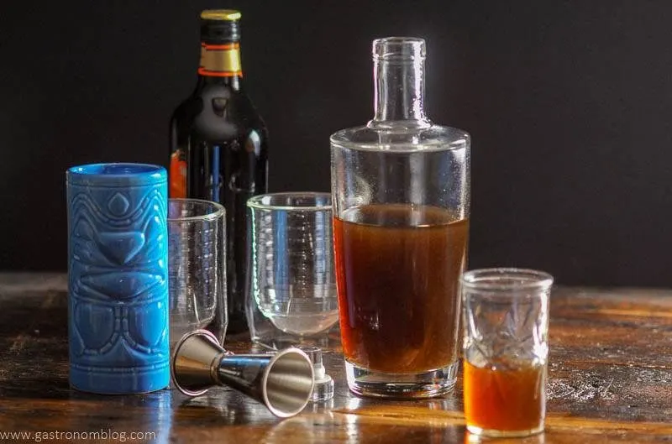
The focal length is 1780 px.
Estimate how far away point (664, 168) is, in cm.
157.5
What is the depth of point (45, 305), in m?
1.491
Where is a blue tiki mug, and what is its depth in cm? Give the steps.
Location: (118, 278)
Opposite edges: (117, 164), (120, 392)
Size in pixels = sqrt((120 - 117)^2 + (392 - 164)^2) = 228 px
Actual size ≈ 15.5 cm
Distance = focal length * actual size / size in pixels = 1780 * 15.5 / 228 = 121.0 cm
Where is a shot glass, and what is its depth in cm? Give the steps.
Location: (506, 350)
Opposite edges: (504, 436), (506, 269)
Size in pixels = sqrt((506 - 504)^2 + (436 - 269)^2) = 167 px
Actual size ≈ 10.6 cm
Distance = focal length * actual size / size in pixels = 1780 * 10.6 / 167 = 113.0 cm
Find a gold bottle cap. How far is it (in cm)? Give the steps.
Location: (221, 14)
Opposite edges: (201, 14), (240, 15)
Size in pixels = sqrt((240 - 201)^2 + (15 - 14)^2) = 39 px
Actual size ≈ 3.0 cm
Distance = focal length * actual size / size in pixels = 1780 * 3.0 / 39 = 136.9 cm
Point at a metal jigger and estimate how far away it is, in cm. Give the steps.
Location: (243, 373)
Opposite edges: (172, 357), (312, 389)
Size in pixels = sqrt((312 - 172)^2 + (389 - 357)^2) = 144 px
Actual size ≈ 9.6 cm
Distance = focal length * actual size / size in pixels = 1780 * 9.6 / 144 = 118.7 cm
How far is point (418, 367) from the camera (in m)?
1.208
